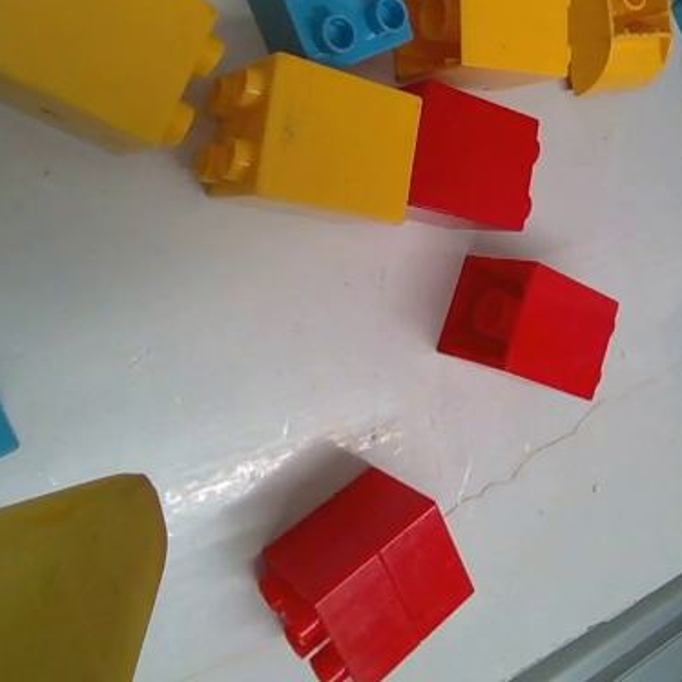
**What horizontal direction, left or right, takes the yellow brick seen at <73, 33> to the big red block seen at <524, 318> in this picture?**
Right.

**which direction in depth does the yellow brick seen at <73, 33> travel to get to the big red block seen at <524, 318>: farther from the camera or closer to it?**
Farther.

**The big red block seen at <524, 318> stays where it is. Does the yellow brick seen at <73, 33> need to move up or down in the image to get there?**
Down.

